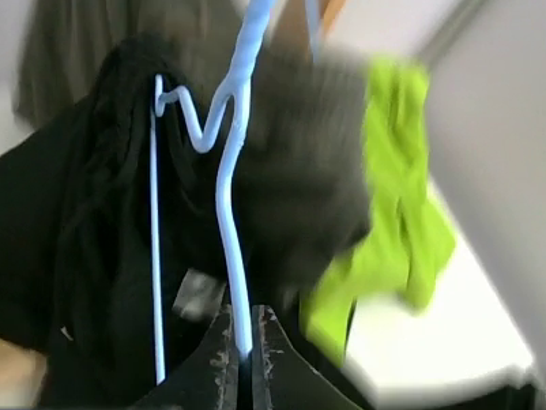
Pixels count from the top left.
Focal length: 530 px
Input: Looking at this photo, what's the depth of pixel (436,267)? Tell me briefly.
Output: Maybe 81.7 cm.
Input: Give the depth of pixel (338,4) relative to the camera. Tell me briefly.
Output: Somewhere near 40.8 cm.
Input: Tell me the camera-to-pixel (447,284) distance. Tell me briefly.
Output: The depth is 88.1 cm.
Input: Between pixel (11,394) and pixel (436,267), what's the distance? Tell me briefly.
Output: About 60.5 cm apart.
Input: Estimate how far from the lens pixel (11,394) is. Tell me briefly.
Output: 51.7 cm, roughly.
